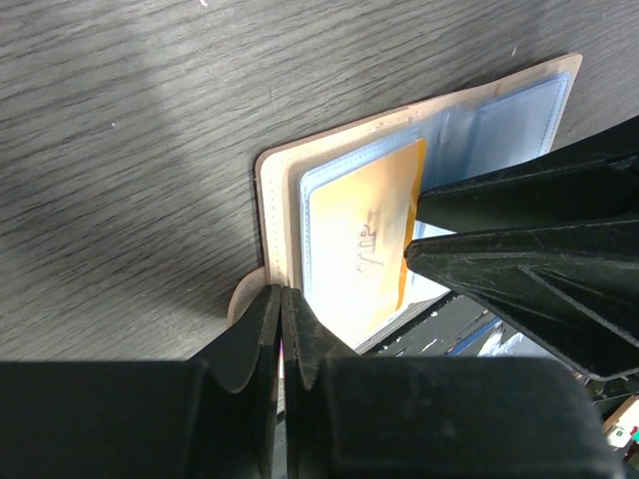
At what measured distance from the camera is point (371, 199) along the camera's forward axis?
0.15m

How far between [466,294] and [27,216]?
140 mm

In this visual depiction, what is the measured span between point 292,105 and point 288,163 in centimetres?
1.6

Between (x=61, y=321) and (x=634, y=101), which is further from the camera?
(x=634, y=101)

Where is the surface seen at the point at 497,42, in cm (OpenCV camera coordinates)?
(6.3, -7.1, 15.9)

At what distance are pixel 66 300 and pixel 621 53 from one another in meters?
0.27

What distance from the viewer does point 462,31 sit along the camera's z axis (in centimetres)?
14.5

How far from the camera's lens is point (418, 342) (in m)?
0.26

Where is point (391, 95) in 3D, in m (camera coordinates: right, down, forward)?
(0.023, -0.046, 0.140)

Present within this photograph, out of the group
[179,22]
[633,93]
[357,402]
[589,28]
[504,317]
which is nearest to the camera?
[357,402]

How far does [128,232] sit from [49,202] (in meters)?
0.02

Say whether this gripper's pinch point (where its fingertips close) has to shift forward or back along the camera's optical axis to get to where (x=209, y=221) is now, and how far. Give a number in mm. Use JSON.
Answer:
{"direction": "back", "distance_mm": 28}

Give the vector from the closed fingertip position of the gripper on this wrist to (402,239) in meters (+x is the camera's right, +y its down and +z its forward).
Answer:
(0.048, -0.019, 0.028)

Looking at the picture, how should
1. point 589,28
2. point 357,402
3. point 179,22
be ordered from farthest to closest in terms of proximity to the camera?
point 589,28, point 179,22, point 357,402

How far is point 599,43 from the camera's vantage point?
205 mm

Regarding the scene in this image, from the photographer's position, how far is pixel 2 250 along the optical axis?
0.09 metres

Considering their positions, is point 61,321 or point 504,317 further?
point 504,317

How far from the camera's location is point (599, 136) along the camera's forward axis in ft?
0.49

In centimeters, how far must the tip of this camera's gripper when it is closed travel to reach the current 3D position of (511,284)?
8.0

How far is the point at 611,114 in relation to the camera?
10.07 inches

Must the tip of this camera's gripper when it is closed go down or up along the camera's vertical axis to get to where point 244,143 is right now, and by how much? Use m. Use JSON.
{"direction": "up", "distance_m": 0.045}

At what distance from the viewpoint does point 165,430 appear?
3.4 centimetres

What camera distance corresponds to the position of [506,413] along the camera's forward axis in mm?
33

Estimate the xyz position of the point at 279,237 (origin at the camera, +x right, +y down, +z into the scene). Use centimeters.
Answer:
(-1.3, -0.1, 13.5)

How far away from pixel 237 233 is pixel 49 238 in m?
0.05

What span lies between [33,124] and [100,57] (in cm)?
1.9

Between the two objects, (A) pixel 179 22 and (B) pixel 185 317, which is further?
(B) pixel 185 317
